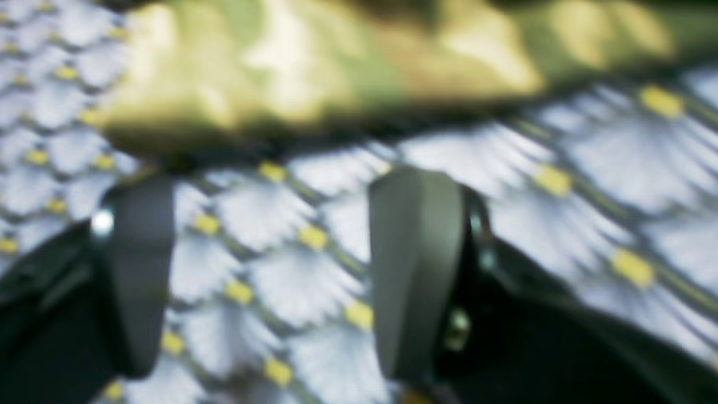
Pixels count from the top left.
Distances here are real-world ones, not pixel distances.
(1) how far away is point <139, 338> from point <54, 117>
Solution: It's about 16.9 centimeters.
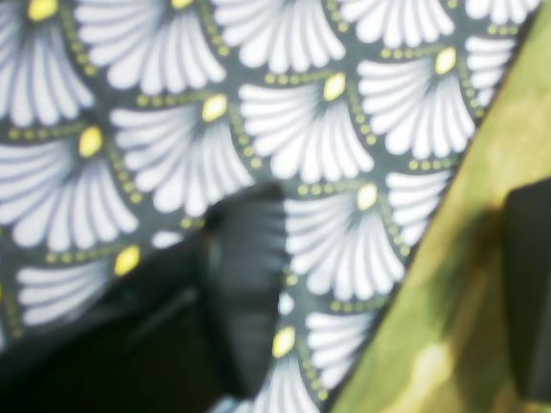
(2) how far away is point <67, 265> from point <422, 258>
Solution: It's about 8.4 centimeters.
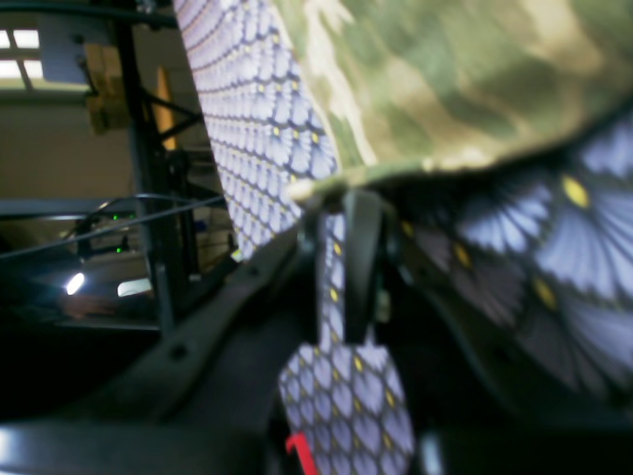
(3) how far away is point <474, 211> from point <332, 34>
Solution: It's about 10.4 centimeters.
